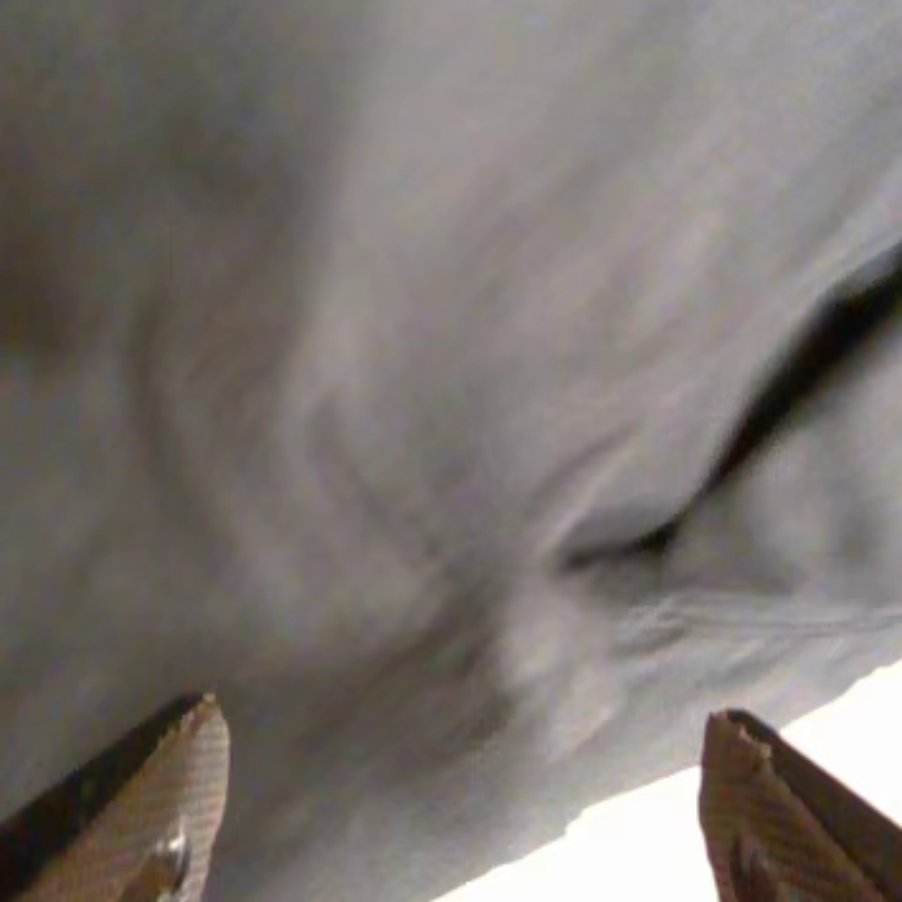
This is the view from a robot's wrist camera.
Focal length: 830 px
What lateral offset do the fingertips have to make up to be aligned with the black garment @ (254, 328), in centimeters? Return JSON. Positive means right.
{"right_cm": -4.1}
Distance from the jaw tips to the black garment @ (254, 328) along the approach axis, in centimeters? Return JSON.
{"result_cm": 8.2}
From the hand camera, give the black garment @ (254, 328)'s vertical offset from the gripper centerline. Answer in centimeters. Return JSON. Positive means up.
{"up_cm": 2.3}
